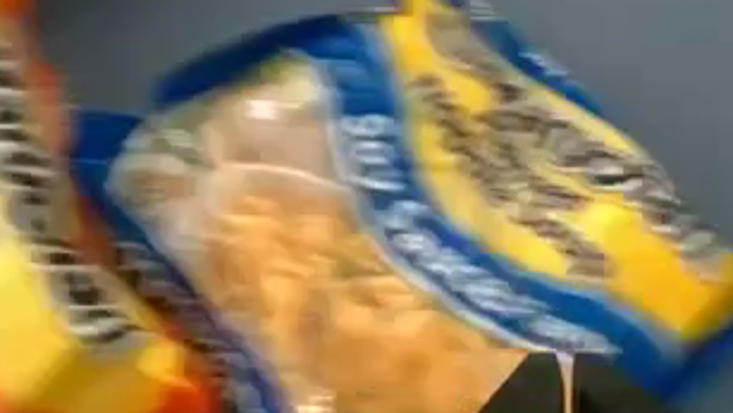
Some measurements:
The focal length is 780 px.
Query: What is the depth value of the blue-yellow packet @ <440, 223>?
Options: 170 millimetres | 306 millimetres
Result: 170 millimetres
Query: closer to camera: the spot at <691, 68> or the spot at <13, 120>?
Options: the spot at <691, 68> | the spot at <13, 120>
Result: the spot at <13, 120>
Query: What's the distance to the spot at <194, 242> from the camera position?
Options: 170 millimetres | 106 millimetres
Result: 170 millimetres
